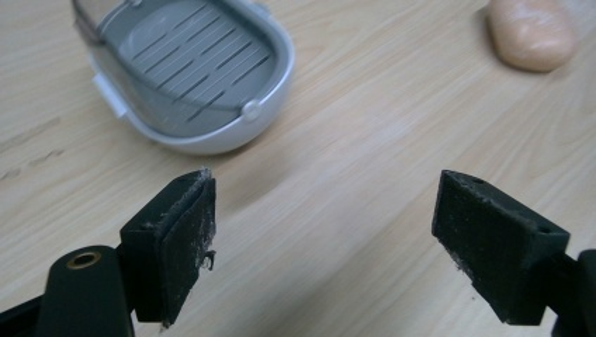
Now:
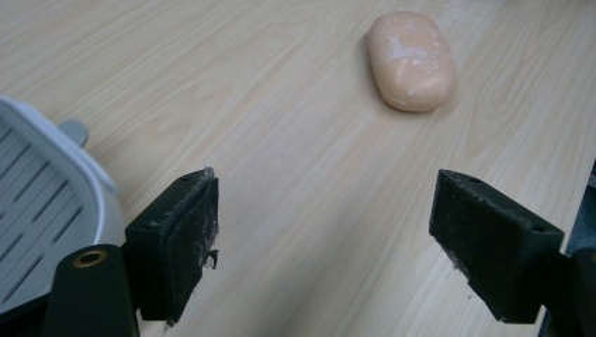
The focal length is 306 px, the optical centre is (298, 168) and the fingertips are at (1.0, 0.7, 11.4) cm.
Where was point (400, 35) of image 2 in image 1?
[526, 1]
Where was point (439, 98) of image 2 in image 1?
[561, 56]
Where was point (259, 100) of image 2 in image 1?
[383, 41]
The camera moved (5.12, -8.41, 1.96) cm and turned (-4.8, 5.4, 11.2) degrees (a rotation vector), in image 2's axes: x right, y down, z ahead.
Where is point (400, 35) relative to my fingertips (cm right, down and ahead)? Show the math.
Same point in image 1: (526, 1)
Lens distortion: small
Without the rotation = (526, 1) rotated by (4.8, -5.4, -11.2) degrees = (457, -62)
Disparity in y = -62 - 35 = -97 px
Pixels from centre = -62 - 168 = -230 px
Depth = (focal length * move down - pixels from centre * move ahead) / disparity = (306 * (-8.41) - (-230) * 1.96) / (-97) = (-2573.46 - (-450.8)) / (-97) = -2122.66 / (-97) = 21.9 cm
Right of the camera = (x - centre x) * depth / focal length = (400 - 298) * 21.9 / 306 = 7.3 cm
Down from the camera = (y - centre y) * depth / focal length = (35 - 168) * 21.9 / 306 = -9.5 cm
From the fingertips = (right, down, depth) - fingertips = (7.3, -9.5, 21.9) - (1.0, 0.7, 11.4) = (6.3, -10.2, 10.5) cm
Is that point where the fingertips would close? no
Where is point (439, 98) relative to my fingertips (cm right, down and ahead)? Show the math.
Same point in image 1: (561, 56)
Lens distortion: small
Without the rotation = (561, 56) rotated by (4.8, -5.4, -11.2) degrees = (496, -10)
Disparity in y = -10 - 98 = -108 px
Pixels from centre = -10 - 168 = -178 px
Depth = (focal length * move down - pixels from centre * move ahead) / disparity = (306 * (-8.41) - (-178) * 1.96) / (-108) = (-2573.46 - (-348.88)) / (-108) = -2224.58 / (-108) = 20.6 cm
Right of the camera = (x - centre x) * depth / focal length = (439 - 298) * 20.6 / 306 = 9.5 cm
Down from the camera = (y - centre y) * depth / focal length = (98 - 168) * 20.6 / 306 = -4.7 cm
From the fingertips = (right, down, depth) - fingertips = (9.5, -4.7, 20.6) - (1.0, 0.7, 11.4) = (8.5, -5.4, 9.2) cm
Is that point where the fingertips would close? no
